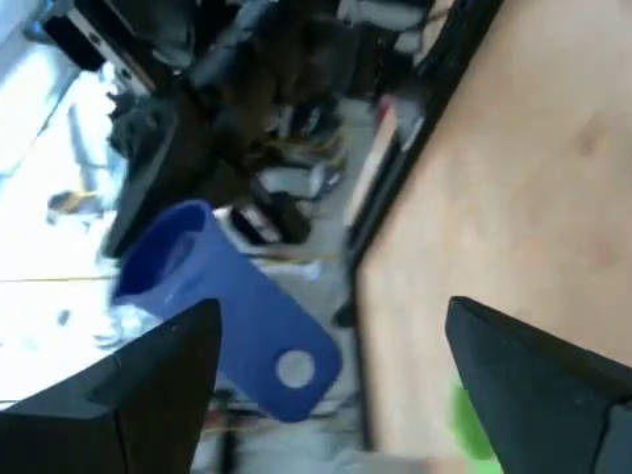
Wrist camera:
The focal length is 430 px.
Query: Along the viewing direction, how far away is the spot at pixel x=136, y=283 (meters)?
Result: The depth is 0.18 m.
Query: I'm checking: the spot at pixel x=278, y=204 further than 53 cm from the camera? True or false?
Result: false
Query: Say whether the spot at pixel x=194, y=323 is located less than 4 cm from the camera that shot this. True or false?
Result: false
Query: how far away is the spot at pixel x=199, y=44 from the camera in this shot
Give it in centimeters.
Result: About 28 cm.
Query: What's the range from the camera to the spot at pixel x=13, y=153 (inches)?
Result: About 123 in.
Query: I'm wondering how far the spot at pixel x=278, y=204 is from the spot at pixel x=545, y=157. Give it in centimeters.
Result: That's roughly 23 cm.
